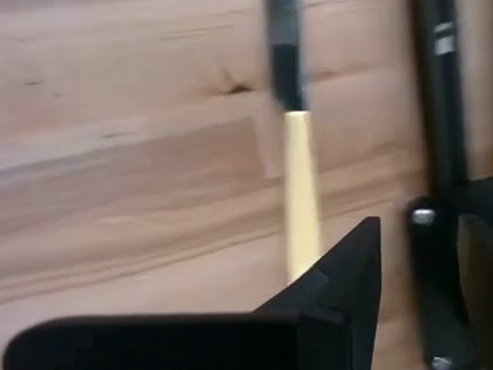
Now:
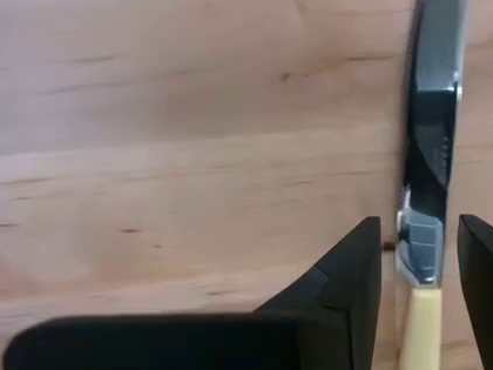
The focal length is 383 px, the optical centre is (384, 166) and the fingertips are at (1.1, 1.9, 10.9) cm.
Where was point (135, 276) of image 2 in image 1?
[41, 124]
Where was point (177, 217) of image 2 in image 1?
[74, 69]
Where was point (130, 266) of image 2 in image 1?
[36, 115]
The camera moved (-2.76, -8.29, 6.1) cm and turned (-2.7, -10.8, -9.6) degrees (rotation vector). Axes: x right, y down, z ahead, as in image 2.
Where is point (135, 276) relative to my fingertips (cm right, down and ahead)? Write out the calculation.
Same point in image 1: (41, 124)
Lens distortion: small
Without the rotation = (41, 124) rotated by (2.7, 10.8, 9.6) degrees = (162, 68)
Parallax in y = 68 - 276 = -208 px
Pixels from centre = 68 - 166 = -98 px
Depth = (focal length × move down - pixels from centre × move ahead) / parallax = (383 × (-8.29) - (-98) × 6.1) / (-208) = (-3175.07 - (-597.8)) / (-208) = -2577.27 / (-208) = 12.4 cm
Right of the camera = (x - centre x) × depth / focal length = (135 - 384) × 12.4 / 383 = -8.1 cm
Down from the camera = (y - centre y) × depth / focal length = (276 - 166) × 12.4 / 383 = 3.6 cm
Offset = (right, down, depth) - fingertips = (-8.1, 3.6, 12.4) - (1.1, 1.9, 10.9) = (-9.2, 1.7, 1.5) cm
Would the fingertips close on that exact spot? no
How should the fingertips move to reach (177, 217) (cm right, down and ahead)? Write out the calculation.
Same point in image 1: (74, 69)
Lens distortion: small
Without the rotation = (74, 69) rotated by (2.7, 10.8, 9.6) degrees = (194, 22)
Parallax in y = 22 - 217 = -195 px
Pixels from centre = 22 - 166 = -144 px
Depth = (focal length × move down - pixels from centre × move ahead) / parallax = (383 × (-8.29) - (-144) × 6.1) / (-195) = (-3175.07 - (-878.4)) / (-195) = -2296.67 / (-195) = 11.8 cm
Right of the camera = (x - centre x) × depth / focal length = (177 - 384) × 11.8 / 383 = -6.4 cm
Down from the camera = (y - centre y) × depth / focal length = (217 - 166) × 11.8 / 383 = 1.6 cm
Offset = (right, down, depth) - fingertips = (-6.4, 1.6, 11.8) - (1.1, 1.9, 10.9) = (-7.5, -0.3, 0.9) cm
Would the fingertips close on that exact spot? no
